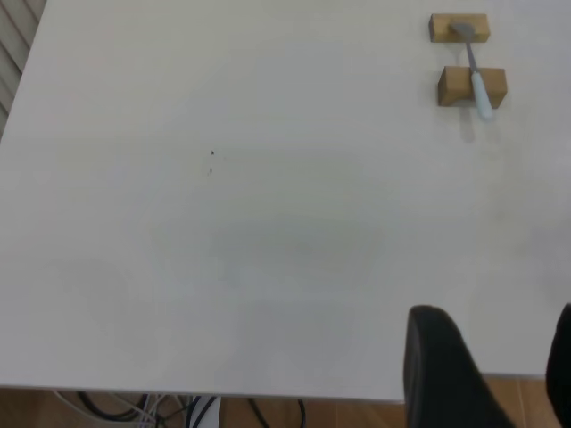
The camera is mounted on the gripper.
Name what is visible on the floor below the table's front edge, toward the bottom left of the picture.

Black and white cables

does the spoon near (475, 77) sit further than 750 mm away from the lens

No.

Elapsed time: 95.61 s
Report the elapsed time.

The elapsed time is 95.61 s.

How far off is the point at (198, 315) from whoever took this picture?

Roughly 485 mm.

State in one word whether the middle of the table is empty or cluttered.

Empty

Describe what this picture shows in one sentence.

A mostly bare white tabletop seen from above, with a small light-blue utensil resting across two wooden blocks near the top right and black gripper fingers at the lower right.

